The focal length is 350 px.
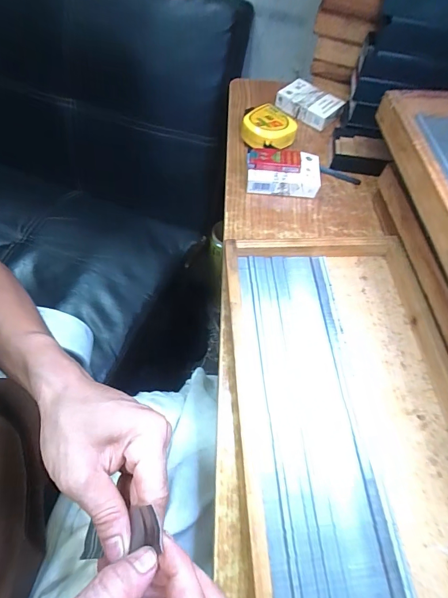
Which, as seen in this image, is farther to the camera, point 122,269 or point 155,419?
point 122,269

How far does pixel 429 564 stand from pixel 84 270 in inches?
29.47

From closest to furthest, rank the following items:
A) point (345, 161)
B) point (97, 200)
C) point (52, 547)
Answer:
point (52, 547) < point (345, 161) < point (97, 200)

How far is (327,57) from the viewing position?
517 mm

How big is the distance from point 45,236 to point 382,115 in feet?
2.469

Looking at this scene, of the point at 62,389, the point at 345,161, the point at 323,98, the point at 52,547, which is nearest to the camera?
the point at 62,389

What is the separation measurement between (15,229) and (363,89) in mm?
790

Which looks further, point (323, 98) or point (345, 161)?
point (323, 98)

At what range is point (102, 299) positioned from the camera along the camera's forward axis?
2.512 ft

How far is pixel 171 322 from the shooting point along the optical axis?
86.0cm

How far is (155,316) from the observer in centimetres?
80.0

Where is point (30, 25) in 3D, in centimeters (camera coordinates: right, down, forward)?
(-41.4, -58.7, 74.7)

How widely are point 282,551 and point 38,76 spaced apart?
3.229ft

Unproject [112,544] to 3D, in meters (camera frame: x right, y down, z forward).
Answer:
(-0.073, 0.160, 0.227)

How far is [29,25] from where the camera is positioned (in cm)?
74.7

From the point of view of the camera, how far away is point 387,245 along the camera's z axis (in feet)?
1.284

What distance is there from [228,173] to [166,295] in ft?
1.407

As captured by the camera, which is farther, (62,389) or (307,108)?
(307,108)

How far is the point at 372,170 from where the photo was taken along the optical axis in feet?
1.543

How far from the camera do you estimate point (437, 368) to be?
32.6cm

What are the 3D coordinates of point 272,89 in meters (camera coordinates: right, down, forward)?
(0.077, -0.333, 0.554)

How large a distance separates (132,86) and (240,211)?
49.5cm

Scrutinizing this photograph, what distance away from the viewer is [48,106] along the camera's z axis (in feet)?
2.701
